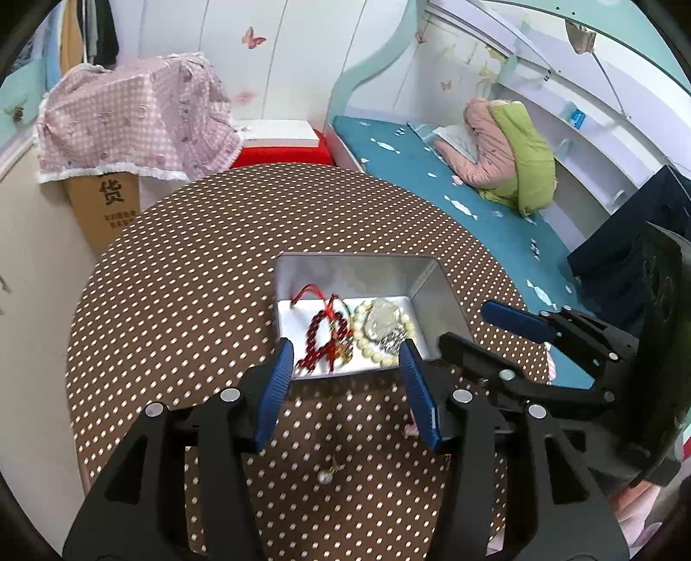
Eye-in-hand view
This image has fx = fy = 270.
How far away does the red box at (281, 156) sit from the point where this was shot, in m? The red box at (281, 156) sits about 1.160 m away.
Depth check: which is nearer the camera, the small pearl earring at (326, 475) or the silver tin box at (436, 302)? the small pearl earring
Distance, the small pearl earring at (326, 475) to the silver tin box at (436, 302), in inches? Roughly 6.9 in.
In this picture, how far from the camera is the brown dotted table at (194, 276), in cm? The brown dotted table at (194, 276) sits about 23.7 cm away.
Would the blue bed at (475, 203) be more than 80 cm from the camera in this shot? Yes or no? Yes
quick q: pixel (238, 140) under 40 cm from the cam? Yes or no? No
